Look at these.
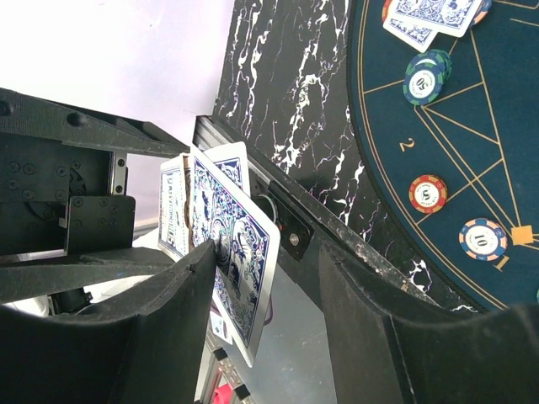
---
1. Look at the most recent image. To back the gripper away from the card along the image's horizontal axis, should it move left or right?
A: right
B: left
B
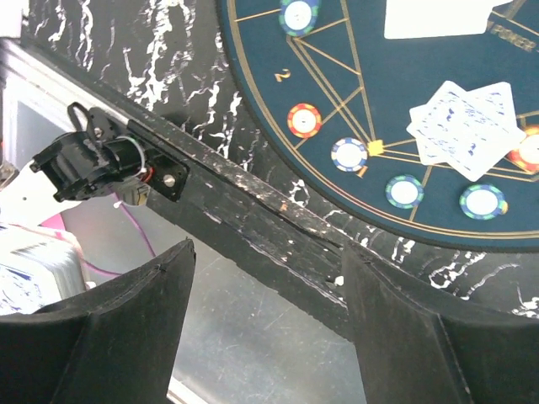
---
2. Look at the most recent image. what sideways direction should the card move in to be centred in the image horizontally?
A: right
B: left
B
